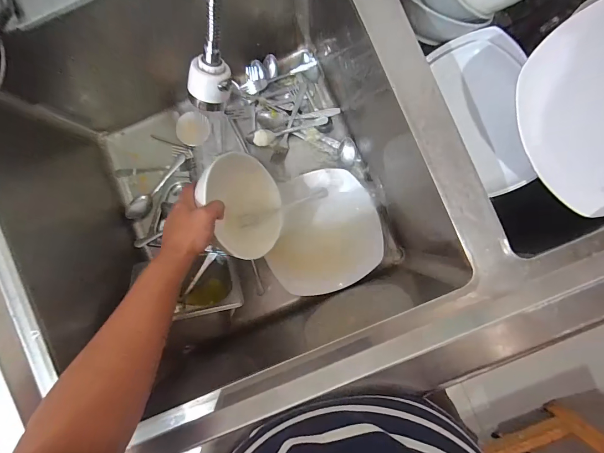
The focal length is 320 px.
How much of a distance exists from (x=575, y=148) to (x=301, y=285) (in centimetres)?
46.8

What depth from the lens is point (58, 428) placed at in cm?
28.7

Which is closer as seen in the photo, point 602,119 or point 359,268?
point 602,119

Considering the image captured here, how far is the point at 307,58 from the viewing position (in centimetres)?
66.4

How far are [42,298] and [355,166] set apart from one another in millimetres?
658

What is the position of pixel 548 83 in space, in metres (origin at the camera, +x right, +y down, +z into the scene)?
(0.282, -0.164, 0.369)

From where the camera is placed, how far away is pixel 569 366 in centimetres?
121.4

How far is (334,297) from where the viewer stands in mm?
641

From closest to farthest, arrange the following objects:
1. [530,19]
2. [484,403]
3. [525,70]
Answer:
[525,70] → [530,19] → [484,403]

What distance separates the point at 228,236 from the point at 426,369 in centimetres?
37.2

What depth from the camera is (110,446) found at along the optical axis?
12.57 inches

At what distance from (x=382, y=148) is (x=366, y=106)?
0.296 ft

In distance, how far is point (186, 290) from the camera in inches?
24.27

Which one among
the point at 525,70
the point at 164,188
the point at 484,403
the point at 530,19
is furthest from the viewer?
the point at 484,403

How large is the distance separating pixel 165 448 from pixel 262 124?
0.57 metres

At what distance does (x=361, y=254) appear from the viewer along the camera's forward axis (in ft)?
2.10

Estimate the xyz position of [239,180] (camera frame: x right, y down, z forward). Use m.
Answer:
(-0.112, -0.082, 0.573)

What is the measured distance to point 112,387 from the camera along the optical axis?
0.33m

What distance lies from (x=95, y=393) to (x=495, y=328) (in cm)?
41.7

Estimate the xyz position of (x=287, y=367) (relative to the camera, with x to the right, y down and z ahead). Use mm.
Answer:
(-17, 164, 374)

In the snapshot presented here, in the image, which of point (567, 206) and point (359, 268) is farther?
point (359, 268)

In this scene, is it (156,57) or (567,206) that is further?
(156,57)

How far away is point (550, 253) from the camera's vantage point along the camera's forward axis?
1.179 ft
